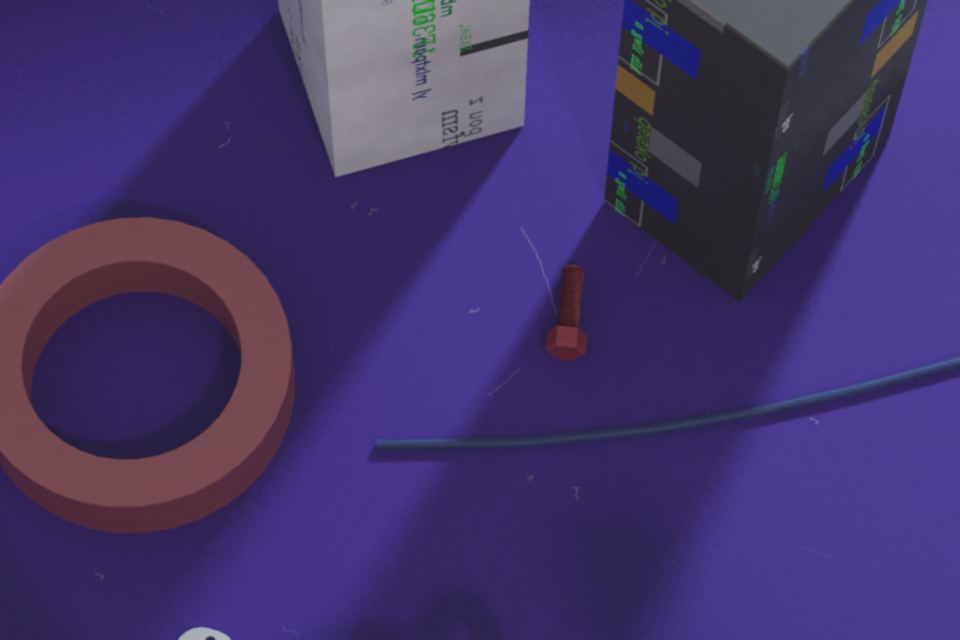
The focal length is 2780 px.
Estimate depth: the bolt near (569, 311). 98.5 centimetres
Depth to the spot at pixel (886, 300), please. 99.9 centimetres
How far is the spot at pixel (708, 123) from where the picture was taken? 91.4 centimetres
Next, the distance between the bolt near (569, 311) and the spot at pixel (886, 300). 11.5 centimetres
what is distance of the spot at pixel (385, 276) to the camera 100.1 centimetres
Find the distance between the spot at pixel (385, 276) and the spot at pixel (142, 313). 8.8 centimetres
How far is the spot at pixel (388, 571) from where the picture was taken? 95.2 centimetres
